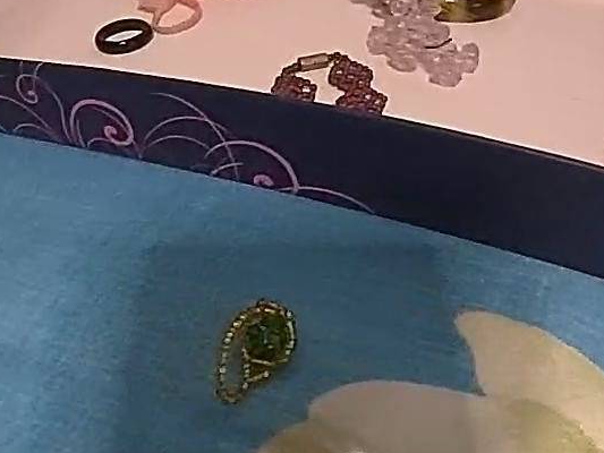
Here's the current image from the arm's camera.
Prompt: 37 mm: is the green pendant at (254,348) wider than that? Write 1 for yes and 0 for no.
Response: 0

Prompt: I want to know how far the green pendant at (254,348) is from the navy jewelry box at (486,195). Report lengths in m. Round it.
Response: Close to 0.06 m.

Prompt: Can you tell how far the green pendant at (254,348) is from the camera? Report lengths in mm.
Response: Depth: 148 mm.

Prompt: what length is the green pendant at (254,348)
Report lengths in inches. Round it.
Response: 1 in end to end.

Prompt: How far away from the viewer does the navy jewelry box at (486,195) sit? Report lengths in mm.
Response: Looks like 155 mm.

